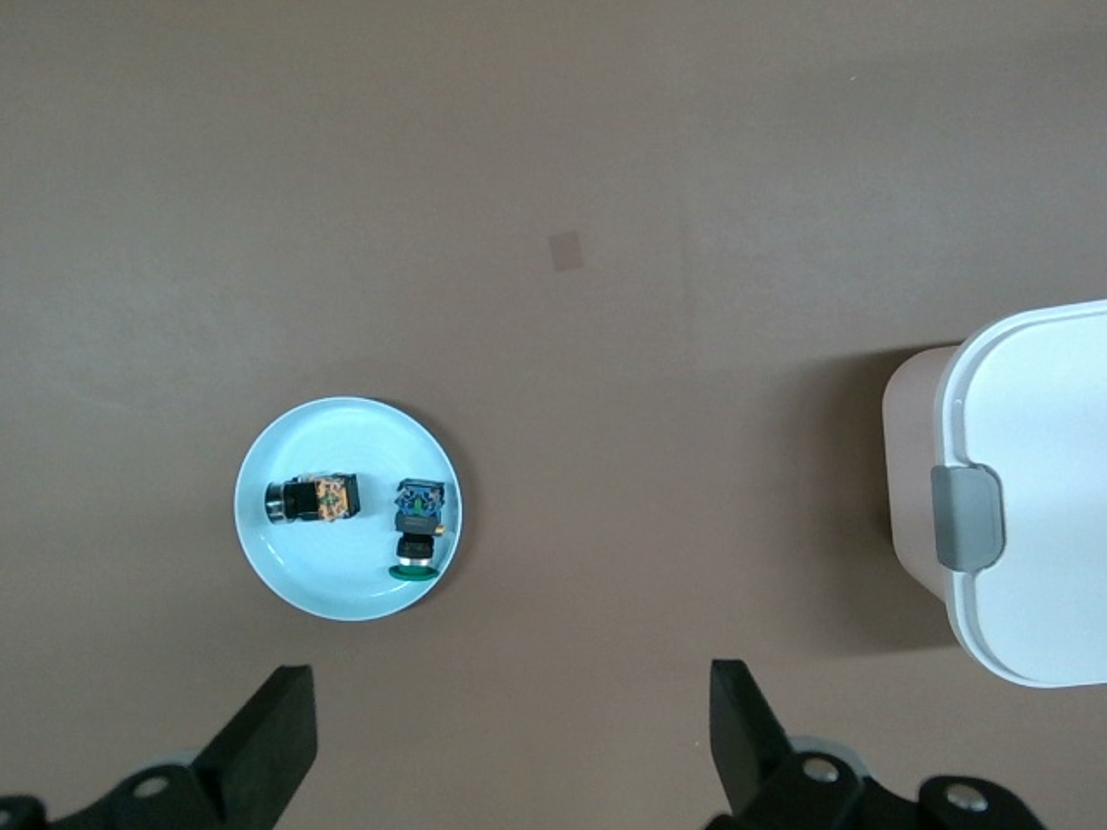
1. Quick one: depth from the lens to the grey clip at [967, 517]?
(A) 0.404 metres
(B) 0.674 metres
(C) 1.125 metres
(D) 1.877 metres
(A)
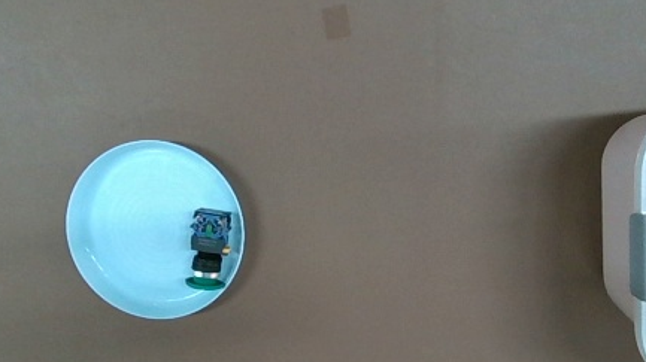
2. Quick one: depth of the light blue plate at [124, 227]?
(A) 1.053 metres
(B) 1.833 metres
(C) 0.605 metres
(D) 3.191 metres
(C)
